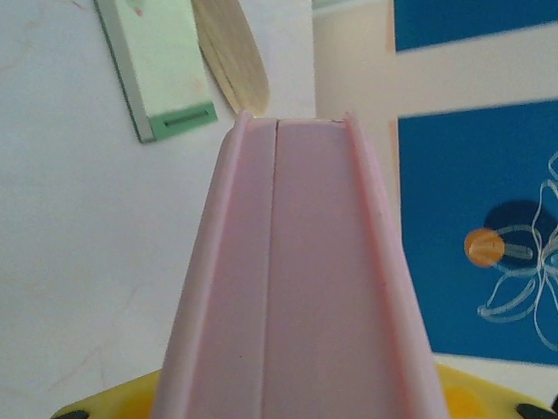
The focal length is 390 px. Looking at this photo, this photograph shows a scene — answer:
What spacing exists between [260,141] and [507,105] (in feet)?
2.126

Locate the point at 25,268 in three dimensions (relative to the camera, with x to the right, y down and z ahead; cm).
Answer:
(-15.3, 3.6, 24.0)

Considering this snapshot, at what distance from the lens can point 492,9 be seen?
615 millimetres

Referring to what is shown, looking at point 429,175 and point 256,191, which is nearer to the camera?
point 256,191

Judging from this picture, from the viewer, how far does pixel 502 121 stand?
614 millimetres

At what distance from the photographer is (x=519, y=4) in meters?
0.598

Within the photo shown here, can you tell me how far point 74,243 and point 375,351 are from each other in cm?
26.0

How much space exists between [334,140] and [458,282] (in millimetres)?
643

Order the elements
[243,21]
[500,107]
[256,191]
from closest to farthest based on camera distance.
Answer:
[256,191] < [243,21] < [500,107]

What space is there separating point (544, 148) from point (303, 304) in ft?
2.208

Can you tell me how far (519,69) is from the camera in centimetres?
60.1

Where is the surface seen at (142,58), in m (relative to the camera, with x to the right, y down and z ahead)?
(-0.105, -0.116, 0.309)

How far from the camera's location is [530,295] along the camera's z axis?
605 millimetres

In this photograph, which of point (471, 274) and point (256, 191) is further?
point (471, 274)

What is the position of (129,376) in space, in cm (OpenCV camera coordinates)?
(-11.6, 13.0, 30.5)

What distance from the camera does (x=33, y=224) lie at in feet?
0.804

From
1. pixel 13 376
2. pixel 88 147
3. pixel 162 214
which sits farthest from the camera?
pixel 162 214

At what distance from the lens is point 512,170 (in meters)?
0.611

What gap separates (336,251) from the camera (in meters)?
0.074

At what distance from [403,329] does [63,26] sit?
29.9 centimetres

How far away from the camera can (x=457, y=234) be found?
0.651 m

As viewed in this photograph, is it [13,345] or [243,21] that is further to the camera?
[243,21]

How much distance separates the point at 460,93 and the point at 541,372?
47.1cm
